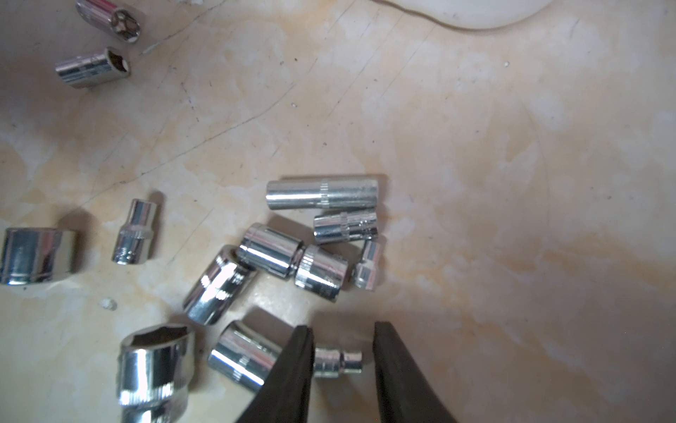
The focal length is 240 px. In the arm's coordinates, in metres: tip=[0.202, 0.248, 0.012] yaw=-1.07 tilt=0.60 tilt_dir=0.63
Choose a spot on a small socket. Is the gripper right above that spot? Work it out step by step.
Small socket: pixel (339, 360)
Going straight down, the gripper lands at: (342, 336)
Offset right in the image ≈ -0.002 m
Offset up in the image ≈ -0.007 m
Image right, in the arm's axes = (cos(yaw), sin(yaw)) = (cos(-1.07), sin(-1.07)) = (0.480, -0.877)
Image up, in the arm's axes = (-sin(yaw), cos(yaw)) = (0.877, 0.480)
Move = offset right × image right + offset up × image up = -0.002 × (0.480, -0.877) + (-0.007) × (0.877, 0.480) = (-0.007, -0.002) m
Target = tip + move = (0.202, 0.248) + (-0.007, -0.002) = (0.195, 0.246) m
Length of the move = √((-0.007)² + (-0.002)²) = 0.007 m
Lined up (within 0.02 m)? 0.007 < 0.02, so yes
